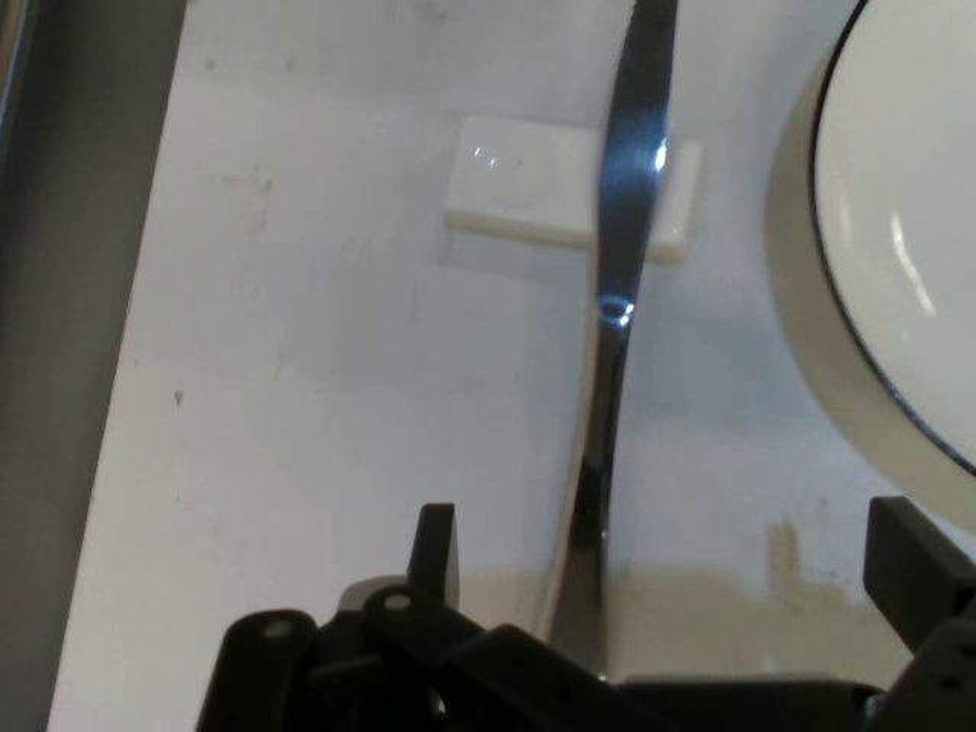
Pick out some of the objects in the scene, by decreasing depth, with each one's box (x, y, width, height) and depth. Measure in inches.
silver table knife: [538, 0, 139, 674]; 10.2 in
white plate: [811, 0, 165, 473]; 9.6 in

